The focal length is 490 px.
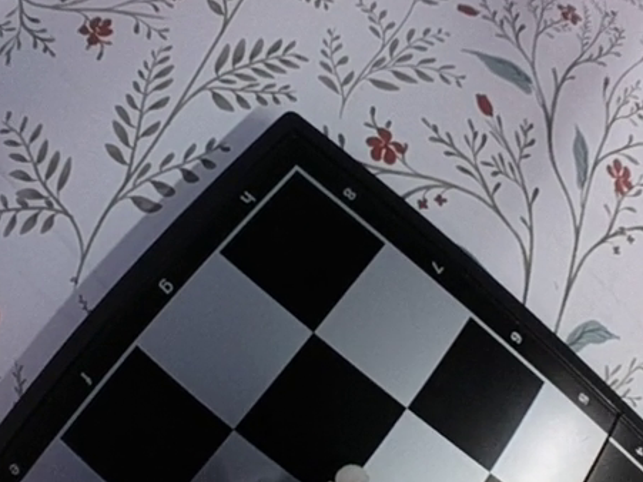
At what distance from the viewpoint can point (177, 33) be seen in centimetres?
16.0

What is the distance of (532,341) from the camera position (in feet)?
0.431

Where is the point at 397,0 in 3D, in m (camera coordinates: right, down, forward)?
(0.030, -0.099, 0.182)

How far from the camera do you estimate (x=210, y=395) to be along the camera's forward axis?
4.42 inches

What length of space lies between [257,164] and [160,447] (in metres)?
0.078

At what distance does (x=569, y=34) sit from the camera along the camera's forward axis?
199 mm

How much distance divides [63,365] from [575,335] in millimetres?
160

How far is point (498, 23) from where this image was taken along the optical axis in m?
0.190

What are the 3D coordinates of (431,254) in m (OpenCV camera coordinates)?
(0.031, 0.004, 0.134)

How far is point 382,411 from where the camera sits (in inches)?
4.65

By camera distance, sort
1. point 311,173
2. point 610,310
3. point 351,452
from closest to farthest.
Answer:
1. point 351,452
2. point 311,173
3. point 610,310

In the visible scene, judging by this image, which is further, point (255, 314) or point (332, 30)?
point (332, 30)

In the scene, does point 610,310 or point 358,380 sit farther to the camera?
point 610,310

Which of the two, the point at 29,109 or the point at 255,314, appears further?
the point at 29,109

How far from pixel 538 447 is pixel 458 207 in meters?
0.081

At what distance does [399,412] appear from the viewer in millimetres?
119

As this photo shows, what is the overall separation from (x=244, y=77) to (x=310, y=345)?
0.307ft

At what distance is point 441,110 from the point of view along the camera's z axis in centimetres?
16.9

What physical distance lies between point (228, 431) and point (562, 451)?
0.317 feet

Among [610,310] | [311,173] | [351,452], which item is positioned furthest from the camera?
[610,310]

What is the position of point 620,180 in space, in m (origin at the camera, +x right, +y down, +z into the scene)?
(0.126, -0.027, 0.178)

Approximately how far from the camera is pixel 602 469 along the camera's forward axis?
0.123 m

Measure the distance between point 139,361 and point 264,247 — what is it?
4.3 centimetres
